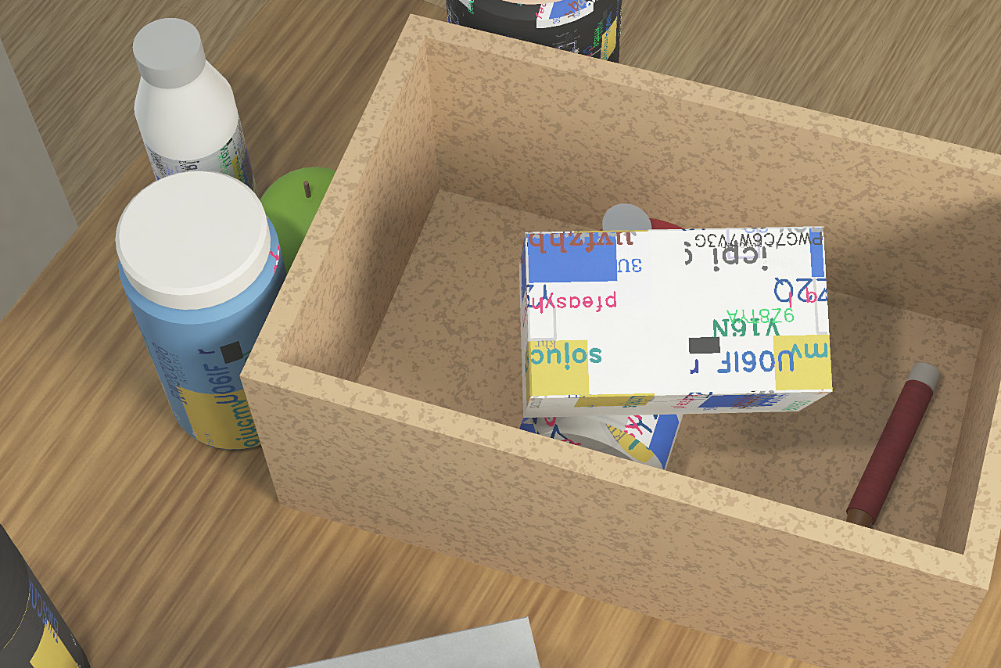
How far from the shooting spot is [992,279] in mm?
792

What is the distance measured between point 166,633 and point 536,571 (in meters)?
0.166

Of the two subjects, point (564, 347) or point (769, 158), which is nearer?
point (564, 347)

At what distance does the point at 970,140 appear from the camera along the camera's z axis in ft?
6.102

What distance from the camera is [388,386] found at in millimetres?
820

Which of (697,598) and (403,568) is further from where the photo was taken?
(403,568)

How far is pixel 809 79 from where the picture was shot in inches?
75.16

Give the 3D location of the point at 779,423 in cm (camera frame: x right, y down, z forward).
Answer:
(13.0, 4.2, 80.4)

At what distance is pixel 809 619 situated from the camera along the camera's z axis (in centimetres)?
70.7

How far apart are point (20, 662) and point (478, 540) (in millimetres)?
199

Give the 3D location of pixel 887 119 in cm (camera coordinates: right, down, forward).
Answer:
(42.2, -23.4, 187.7)

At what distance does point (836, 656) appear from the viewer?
0.730 m

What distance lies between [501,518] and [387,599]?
79 millimetres

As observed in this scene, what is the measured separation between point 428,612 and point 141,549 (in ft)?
0.444

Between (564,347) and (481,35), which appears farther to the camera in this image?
(481,35)

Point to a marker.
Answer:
(893, 445)

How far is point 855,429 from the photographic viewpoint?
0.801m

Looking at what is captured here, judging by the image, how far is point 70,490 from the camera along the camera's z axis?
799 millimetres

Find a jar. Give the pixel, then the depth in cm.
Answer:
[201,294], 69.2 cm
